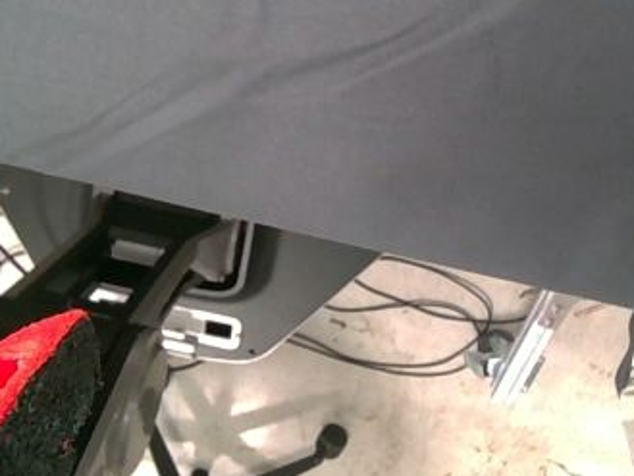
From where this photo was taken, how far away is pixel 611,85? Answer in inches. 9.1 inches
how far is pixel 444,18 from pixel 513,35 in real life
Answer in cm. 2.3 centimeters
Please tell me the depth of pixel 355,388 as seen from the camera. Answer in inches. 59.5 inches
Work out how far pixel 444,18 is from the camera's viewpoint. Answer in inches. 8.9 inches
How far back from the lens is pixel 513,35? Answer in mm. 226 millimeters
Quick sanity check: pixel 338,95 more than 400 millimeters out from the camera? No
